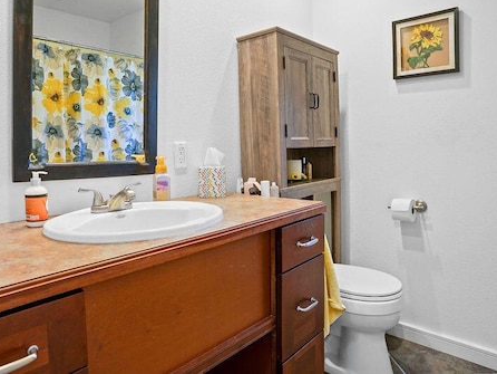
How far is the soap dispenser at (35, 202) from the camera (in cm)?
112.0
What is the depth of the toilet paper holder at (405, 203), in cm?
212.5
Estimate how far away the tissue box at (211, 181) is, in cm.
170.5
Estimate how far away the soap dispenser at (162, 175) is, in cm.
156.6
